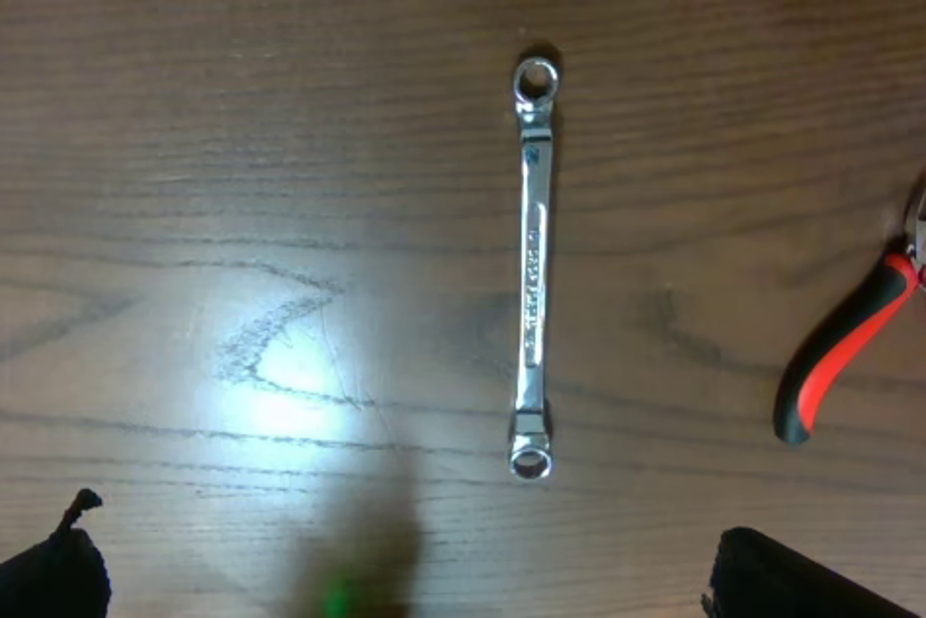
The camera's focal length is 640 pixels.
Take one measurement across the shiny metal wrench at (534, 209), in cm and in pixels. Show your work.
Physical size ≈ 16.4 cm
Edges: (532, 478), (536, 57)
Size in pixels = √((536 − 532)² + (478 − 57)²) = 421 px
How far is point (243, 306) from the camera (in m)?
0.259
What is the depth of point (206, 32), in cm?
21.9
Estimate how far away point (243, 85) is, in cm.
22.5
